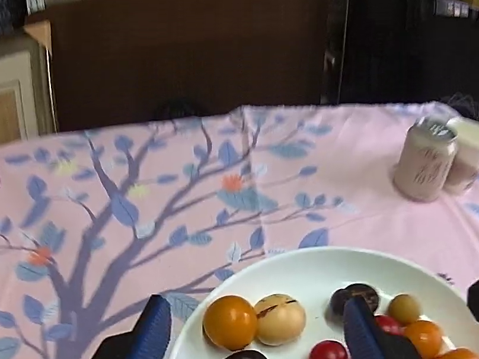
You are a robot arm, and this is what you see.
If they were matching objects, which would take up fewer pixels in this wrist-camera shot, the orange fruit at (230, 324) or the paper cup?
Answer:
The paper cup
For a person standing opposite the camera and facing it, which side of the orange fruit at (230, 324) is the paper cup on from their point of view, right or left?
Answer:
Left
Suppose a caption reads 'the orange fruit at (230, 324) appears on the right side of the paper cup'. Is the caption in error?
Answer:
Yes
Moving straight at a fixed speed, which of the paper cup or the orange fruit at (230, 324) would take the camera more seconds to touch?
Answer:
The paper cup
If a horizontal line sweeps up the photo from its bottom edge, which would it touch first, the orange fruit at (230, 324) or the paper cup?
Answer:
The orange fruit
